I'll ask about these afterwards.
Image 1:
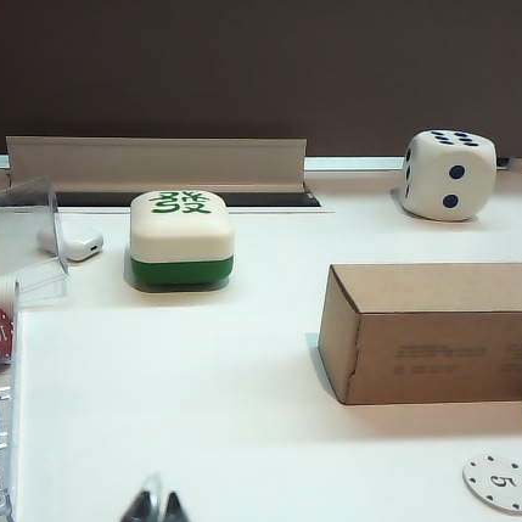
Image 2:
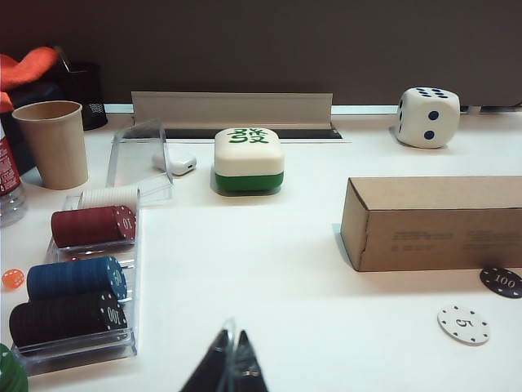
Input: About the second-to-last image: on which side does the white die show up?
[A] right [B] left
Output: A
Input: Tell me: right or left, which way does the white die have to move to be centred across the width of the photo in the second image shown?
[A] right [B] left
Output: B
